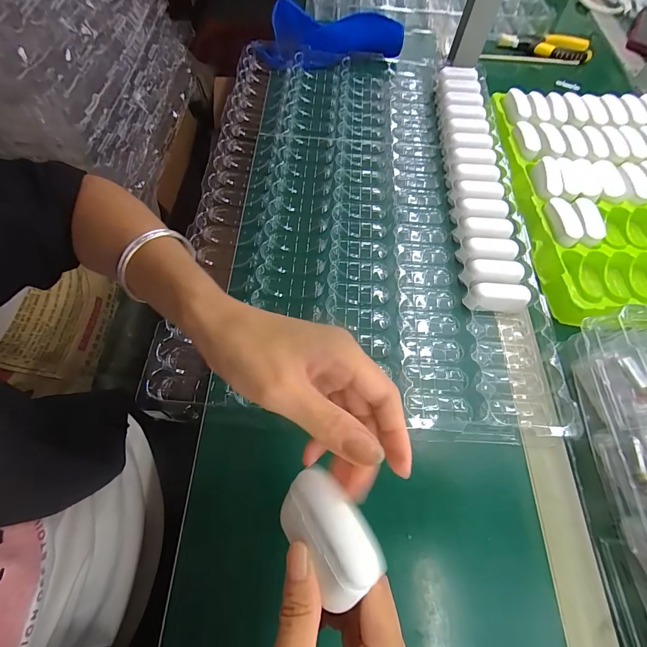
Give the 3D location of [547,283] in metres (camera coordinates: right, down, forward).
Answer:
(0.261, -0.046, 0.382)

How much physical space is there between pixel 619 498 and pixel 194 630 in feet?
1.214

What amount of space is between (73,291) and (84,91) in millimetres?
399

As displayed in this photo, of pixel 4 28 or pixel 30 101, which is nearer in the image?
pixel 4 28

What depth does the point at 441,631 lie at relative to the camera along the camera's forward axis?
0.806 feet

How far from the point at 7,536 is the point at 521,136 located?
65.9 cm

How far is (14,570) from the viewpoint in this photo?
0.202 m

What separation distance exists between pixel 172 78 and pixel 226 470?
3.523 ft

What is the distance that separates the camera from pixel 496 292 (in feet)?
1.132

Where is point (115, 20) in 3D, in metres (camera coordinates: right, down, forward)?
(-0.411, -0.599, 0.648)

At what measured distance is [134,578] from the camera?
327 millimetres

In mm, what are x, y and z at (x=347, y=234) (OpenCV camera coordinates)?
(29, -107, 397)

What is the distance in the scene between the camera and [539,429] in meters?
0.288

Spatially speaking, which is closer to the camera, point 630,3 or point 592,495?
point 592,495

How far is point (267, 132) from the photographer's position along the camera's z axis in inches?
18.42

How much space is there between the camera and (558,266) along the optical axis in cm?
37.5

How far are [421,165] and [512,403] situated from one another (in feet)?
1.093

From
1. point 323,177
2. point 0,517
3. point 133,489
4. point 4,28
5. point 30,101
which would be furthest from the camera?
point 30,101

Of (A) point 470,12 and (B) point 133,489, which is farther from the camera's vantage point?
(A) point 470,12

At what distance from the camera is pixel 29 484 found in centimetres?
21.2

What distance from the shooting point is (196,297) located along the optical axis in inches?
7.64

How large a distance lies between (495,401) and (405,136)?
38.4 centimetres

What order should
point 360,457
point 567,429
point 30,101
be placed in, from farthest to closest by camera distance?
point 30,101
point 567,429
point 360,457
